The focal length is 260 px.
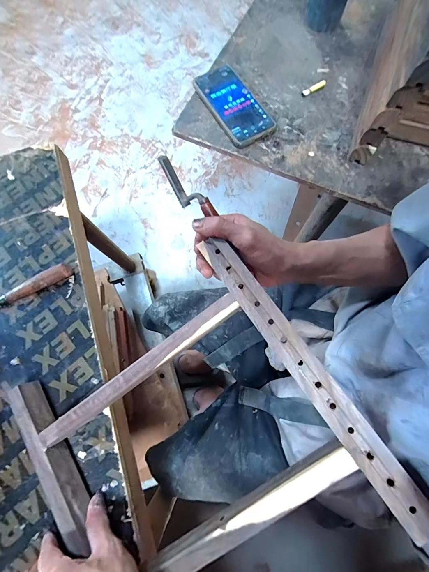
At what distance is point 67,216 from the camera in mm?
416

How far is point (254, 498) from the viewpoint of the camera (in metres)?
0.25

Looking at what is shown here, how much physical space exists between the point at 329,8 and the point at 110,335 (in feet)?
3.04

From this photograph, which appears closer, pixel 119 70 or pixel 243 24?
pixel 243 24

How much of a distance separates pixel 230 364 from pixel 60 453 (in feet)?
0.99

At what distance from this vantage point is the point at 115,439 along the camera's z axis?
0.33 m

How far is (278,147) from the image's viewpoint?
422 millimetres

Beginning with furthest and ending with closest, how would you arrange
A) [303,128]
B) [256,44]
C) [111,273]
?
[111,273] → [256,44] → [303,128]

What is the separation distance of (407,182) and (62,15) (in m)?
2.14

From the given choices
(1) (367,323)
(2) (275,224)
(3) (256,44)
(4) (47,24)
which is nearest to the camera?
(1) (367,323)

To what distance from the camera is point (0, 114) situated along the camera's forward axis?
53.04 inches

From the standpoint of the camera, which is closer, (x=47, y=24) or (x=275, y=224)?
(x=275, y=224)

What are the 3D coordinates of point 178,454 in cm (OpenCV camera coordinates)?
(-7.2, 33.8, 51.2)

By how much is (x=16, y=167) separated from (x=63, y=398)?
1.302 ft

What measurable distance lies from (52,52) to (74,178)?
852 mm

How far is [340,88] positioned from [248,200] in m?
0.75

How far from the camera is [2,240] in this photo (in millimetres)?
406

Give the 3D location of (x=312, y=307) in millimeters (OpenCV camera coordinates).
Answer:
(164, 37, 428)

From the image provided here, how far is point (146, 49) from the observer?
1421mm

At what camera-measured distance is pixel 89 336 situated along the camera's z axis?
0.36m

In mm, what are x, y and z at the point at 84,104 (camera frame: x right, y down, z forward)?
(-689, -966, 1357)

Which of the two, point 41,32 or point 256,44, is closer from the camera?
point 256,44

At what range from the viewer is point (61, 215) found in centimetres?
41.7
